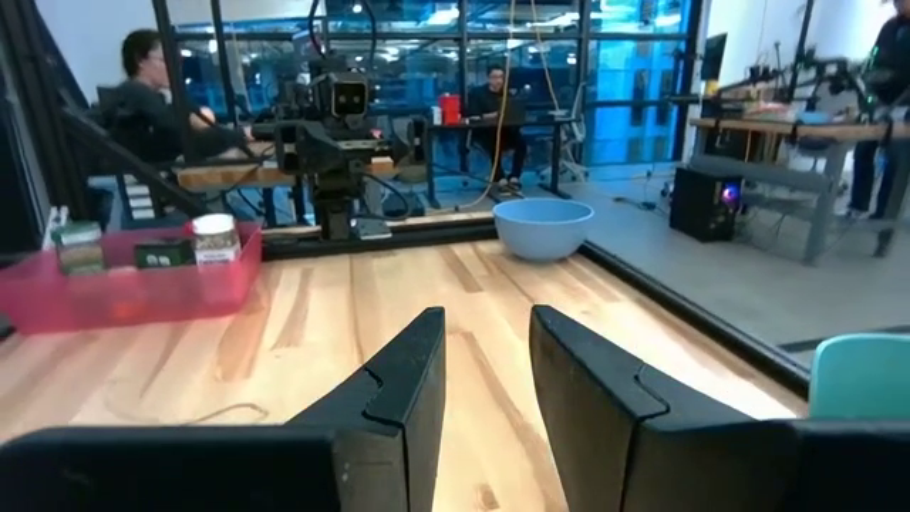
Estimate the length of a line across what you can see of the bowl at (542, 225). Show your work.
Physical span ≈ 12.7 cm
Opposite edges: (497, 233), (587, 227)
Apparent span = √((587 − 497)² + (233 − 227)²) = 90 px
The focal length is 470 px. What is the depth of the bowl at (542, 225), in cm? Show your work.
Depth = focal length × physical span ÷ apparent span = 470 × 12.7 ÷ 90 = 66.3 cm
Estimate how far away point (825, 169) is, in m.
2.73
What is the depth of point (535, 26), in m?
4.57
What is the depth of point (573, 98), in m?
4.79
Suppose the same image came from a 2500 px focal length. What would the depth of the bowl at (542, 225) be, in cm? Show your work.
Depth = focal length × physical span ÷ apparent span = 2500 × 12.7 ÷ 90 = 352.8 cm
